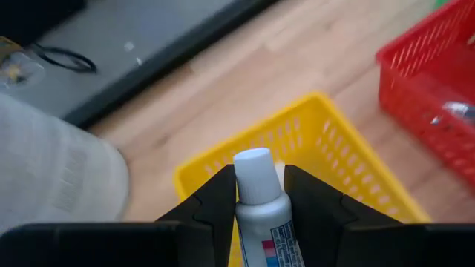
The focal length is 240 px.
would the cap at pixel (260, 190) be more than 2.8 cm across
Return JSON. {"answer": false}
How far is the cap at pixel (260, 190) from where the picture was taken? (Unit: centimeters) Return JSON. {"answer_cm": 9}
